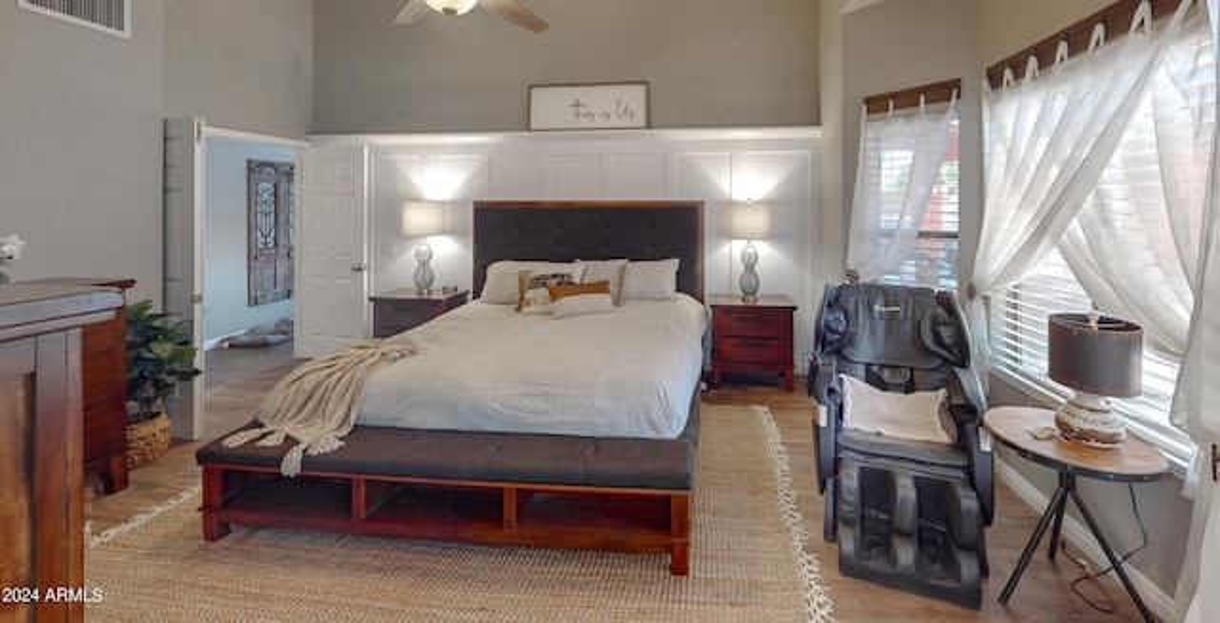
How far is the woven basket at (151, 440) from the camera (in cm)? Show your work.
Opposite edges: (164, 411), (130, 468)
Physical span ≈ 36.8 cm
Span in pixels = sqrt((164 - 130)^2 + (468 - 411)^2) = 66 px
Focal length ≈ 660 px
Distance = focal length * physical span / span in pixels = 660 * 36.8 / 66 = 368.0 cm
